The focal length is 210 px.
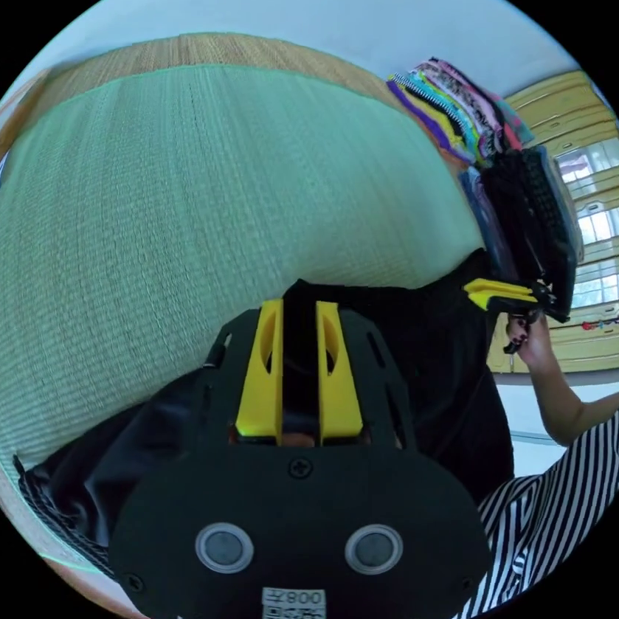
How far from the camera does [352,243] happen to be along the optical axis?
361 mm

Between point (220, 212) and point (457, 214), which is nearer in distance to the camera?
point (220, 212)

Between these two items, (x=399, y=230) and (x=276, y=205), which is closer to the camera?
(x=276, y=205)

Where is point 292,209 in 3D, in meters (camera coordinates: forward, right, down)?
(0.316, -0.026, -0.162)

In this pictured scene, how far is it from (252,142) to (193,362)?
0.38 m

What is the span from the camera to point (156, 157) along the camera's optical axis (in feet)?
0.72

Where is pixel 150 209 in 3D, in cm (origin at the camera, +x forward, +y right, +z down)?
(21.8, -21.9, -14.0)

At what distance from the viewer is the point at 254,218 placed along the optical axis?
285 mm

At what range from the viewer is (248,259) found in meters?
0.28

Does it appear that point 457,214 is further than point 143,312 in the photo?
Yes

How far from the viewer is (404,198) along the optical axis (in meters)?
0.47

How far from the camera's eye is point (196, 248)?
0.24 m

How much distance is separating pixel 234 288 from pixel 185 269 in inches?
2.79

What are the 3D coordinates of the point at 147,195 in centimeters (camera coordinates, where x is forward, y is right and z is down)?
(21.5, -22.9, -16.5)

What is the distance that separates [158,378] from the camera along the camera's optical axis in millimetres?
206

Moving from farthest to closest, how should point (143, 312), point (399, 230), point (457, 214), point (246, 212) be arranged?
point (457, 214)
point (399, 230)
point (246, 212)
point (143, 312)

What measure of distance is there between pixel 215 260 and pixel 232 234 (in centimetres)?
4.5

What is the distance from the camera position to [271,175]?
0.31 m

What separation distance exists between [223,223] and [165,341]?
6.98 inches

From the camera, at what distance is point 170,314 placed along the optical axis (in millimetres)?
223

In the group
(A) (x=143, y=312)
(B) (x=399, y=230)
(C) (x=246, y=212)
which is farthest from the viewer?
(B) (x=399, y=230)

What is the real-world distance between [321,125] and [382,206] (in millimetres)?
249

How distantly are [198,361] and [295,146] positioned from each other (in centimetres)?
41.6
